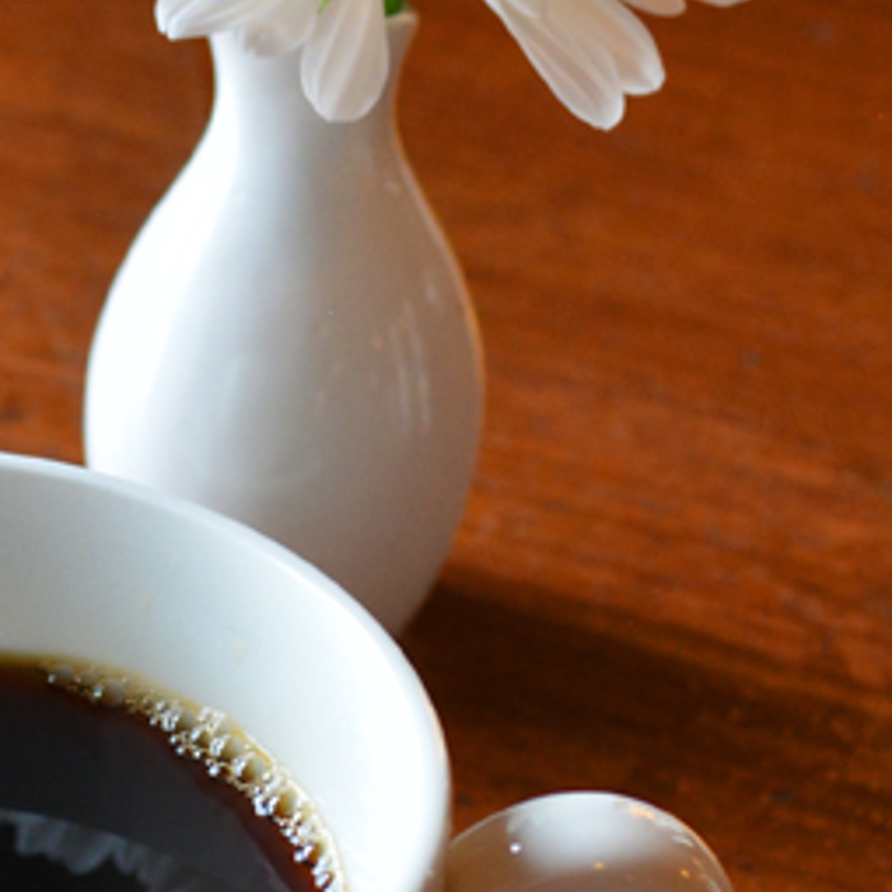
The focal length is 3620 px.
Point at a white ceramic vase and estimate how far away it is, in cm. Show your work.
Pixel: (299, 337)
Opposite edges: (222, 36), (386, 624)
Apparent size = sqrt((386 - 222)**2 + (624 - 36)**2) = 610 px
Real size ~ 7.8 cm
Distance from the camera = focal length * real size / apparent size = 3620 * 7.8 / 610 = 46.3 cm
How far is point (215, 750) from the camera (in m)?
0.381
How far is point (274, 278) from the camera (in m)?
0.462
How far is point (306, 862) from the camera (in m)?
0.368
